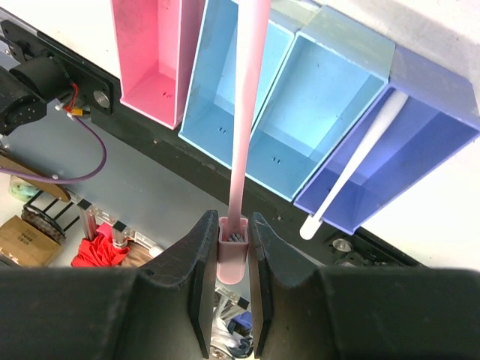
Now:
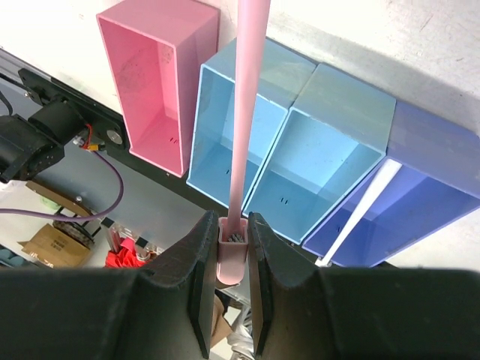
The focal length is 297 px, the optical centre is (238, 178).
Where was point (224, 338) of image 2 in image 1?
hidden
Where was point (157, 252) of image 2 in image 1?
[136, 238]
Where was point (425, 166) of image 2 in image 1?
[425, 96]
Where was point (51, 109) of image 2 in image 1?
[35, 63]
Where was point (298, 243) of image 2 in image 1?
[290, 200]
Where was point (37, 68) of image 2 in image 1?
[23, 20]
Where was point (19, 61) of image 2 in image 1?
[3, 12]
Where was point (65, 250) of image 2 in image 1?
[33, 243]
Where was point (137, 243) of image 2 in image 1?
[114, 227]
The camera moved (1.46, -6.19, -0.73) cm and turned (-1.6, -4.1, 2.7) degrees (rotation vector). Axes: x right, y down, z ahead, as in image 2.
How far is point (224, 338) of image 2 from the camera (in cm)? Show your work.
In image 1: hidden, so can't triangulate
Depth ≈ 107.8 cm
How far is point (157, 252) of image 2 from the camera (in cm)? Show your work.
In image 1: (136, 238)
Lens distortion: small
With the camera's turn undone = (136, 238) rotated by (1.6, 4.1, -2.7) degrees = (162, 232)
Disparity in y = 232 - 252 = -20 px
Pixels from centre = 232 - 178 = 54 px
Depth = (focal length × move down - pixels from centre × move ahead) / disparity = (297 × (-6.19) - 54 × (-0.73)) / (-20) = (-1838.43 - (-39.42)) / (-20) = -1799.01 / (-20) = 90.0 cm
